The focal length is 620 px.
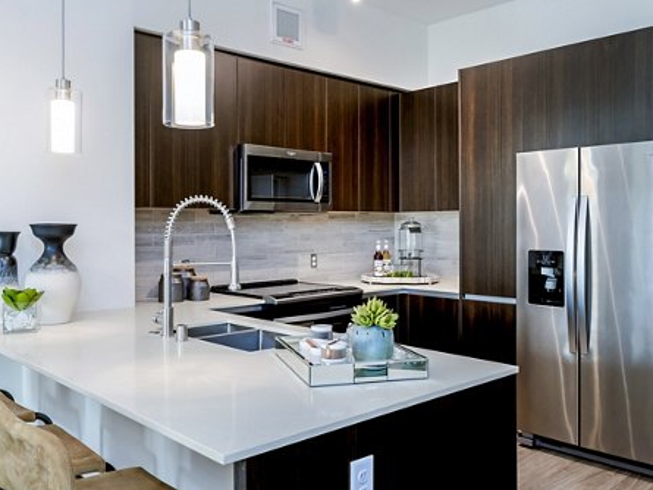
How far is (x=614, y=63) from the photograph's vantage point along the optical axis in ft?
10.5

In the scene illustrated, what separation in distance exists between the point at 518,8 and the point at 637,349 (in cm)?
255

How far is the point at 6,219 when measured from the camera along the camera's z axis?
2.77m

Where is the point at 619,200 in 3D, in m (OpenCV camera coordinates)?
(1.45, -0.22, 3.09)

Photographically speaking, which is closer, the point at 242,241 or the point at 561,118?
the point at 561,118

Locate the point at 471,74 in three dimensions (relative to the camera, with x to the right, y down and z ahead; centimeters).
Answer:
(89, -105, 383)

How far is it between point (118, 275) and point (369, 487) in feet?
6.85

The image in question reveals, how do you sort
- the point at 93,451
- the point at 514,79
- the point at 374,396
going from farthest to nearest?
the point at 514,79, the point at 93,451, the point at 374,396

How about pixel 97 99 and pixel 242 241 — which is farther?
pixel 242 241

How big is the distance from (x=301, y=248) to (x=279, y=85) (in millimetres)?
1179

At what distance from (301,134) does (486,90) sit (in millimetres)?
1170

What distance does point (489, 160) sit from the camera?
3720mm

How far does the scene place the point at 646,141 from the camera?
10.0 feet

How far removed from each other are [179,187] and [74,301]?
94 centimetres

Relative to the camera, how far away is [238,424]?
1337 millimetres

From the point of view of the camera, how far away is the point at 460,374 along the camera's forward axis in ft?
5.83

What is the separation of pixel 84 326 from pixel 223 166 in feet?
4.35

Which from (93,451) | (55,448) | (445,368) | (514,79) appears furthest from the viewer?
(514,79)

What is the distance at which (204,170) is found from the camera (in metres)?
3.49

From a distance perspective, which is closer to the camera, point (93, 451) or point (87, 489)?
point (87, 489)

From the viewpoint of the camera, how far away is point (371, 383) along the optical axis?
5.46ft

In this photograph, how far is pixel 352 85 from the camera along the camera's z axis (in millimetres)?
4325

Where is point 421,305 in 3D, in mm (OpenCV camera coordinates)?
(620, 395, 4066)
